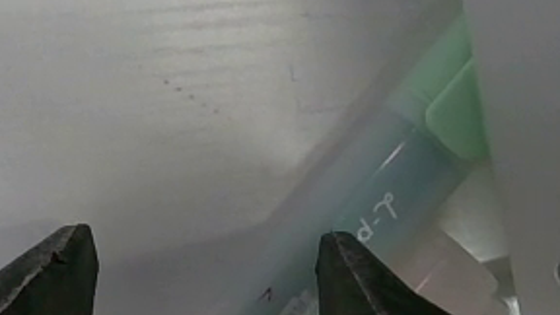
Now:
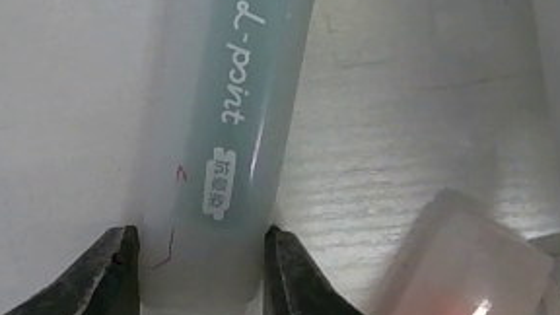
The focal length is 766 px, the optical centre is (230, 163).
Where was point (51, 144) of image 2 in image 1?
[36, 186]
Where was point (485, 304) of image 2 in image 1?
out of view
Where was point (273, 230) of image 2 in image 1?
on the gripper
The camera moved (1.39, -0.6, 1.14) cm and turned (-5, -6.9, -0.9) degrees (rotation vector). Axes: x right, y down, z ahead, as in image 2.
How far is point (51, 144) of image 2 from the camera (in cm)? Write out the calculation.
Same point in image 1: (36, 186)
Lens distortion: small
With the camera's turn undone = (36, 186) rotated by (5, 6.9, 0.9) degrees = (132, 117)
Parallax in x = 132 - 51 = 81 px
Pixels from centre = 132 - 230 = -98 px
Depth = (focal length · move right - pixels from centre · move ahead) / parallax = (766 · 1.39 - (-98) · 1.14) / 81 = (1064.74 - (-111.72)) / 81 = 1176.46 / 81 = 14.5 cm
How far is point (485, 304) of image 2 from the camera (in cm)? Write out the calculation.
Same point in image 1: out of view, so can't triangulate
Estimated depth ≈ 14.7 cm
